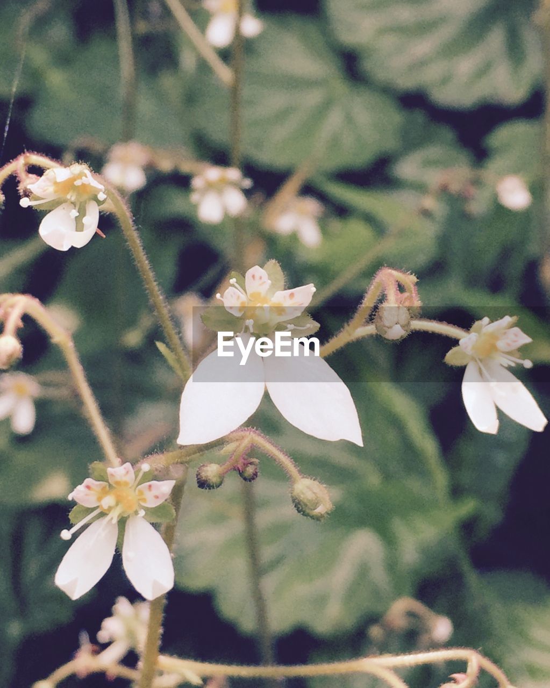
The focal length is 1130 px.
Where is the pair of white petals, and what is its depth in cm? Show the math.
Pixel: (284, 386)
Opposite edges: (182, 394), (351, 398)
Size in the image = √((351 - 182)² + (398 - 394)²) = 169 px
Actual size ≈ 1.8 cm
Distance = focal length × actual size / size in the image = 1130 × 1.8 / 169 = 12.0 cm
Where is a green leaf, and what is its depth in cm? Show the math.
Pixel: (299, 105)
Opposite edges: (196, 80), (398, 135)
Size in the image = √((398 - 196)² + (135 - 80)²) = 209 px
Actual size ≈ 5.3 cm
Distance = focal length × actual size / size in the image = 1130 × 5.3 / 209 = 28.7 cm
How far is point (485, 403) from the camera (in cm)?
12.9
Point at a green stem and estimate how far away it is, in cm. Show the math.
Pixel: (150, 282)
Opposite edges: (112, 188), (188, 376)
Size in the image = √((188 - 112)² + (376 - 188)²) = 203 px
Actual size ≈ 2.4 cm
Distance = focal length × actual size / size in the image = 1130 × 2.4 / 203 = 13.4 cm
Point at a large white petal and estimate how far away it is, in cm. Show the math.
Pixel: (220, 397)
Opposite edges: (179, 444), (255, 353)
Size in the image = √((255 - 179)² + (444 - 353)²) = 119 px
Actual size ≈ 1.3 cm
Distance = focal length × actual size / size in the image = 1130 × 1.3 / 119 = 12.3 cm
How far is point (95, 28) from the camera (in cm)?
27.3
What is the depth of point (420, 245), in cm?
25.7
